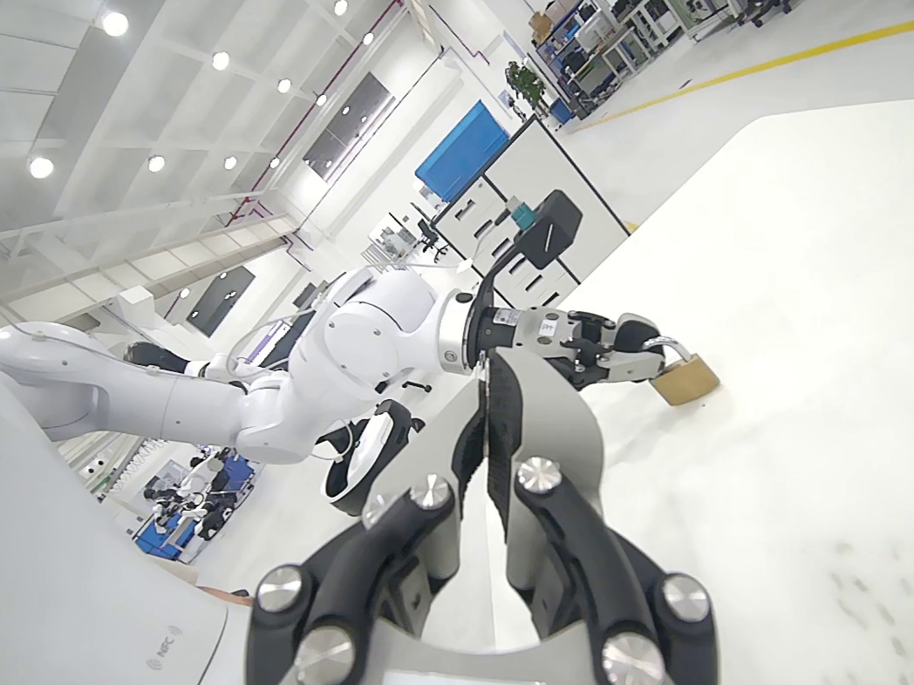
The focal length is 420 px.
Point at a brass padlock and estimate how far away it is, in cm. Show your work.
Pixel: (685, 380)
Edge pixels: (662, 396), (707, 366)
Size in pixels = sqrt((707 - 662)**2 + (396 - 366)**2) = 54 px
Real size ~ 4.2 cm
Depth = focal length * real size / size in pixels = 420 * 4.2 / 54 = 32.7 cm
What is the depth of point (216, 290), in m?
5.513
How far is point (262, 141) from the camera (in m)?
5.329
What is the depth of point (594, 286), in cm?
63.6
